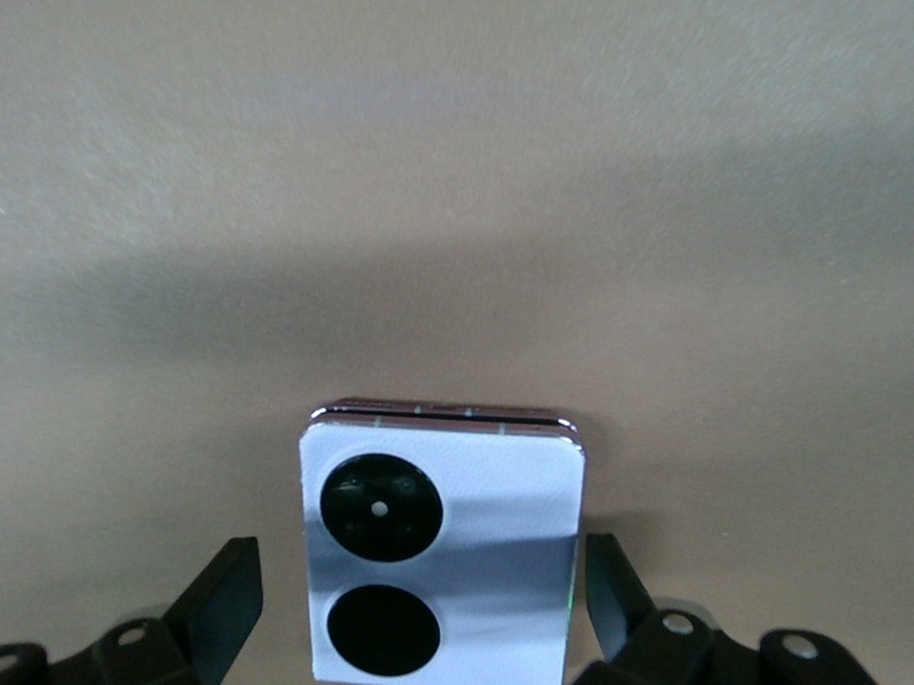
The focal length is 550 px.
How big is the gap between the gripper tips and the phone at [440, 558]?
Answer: 2.2 centimeters away.
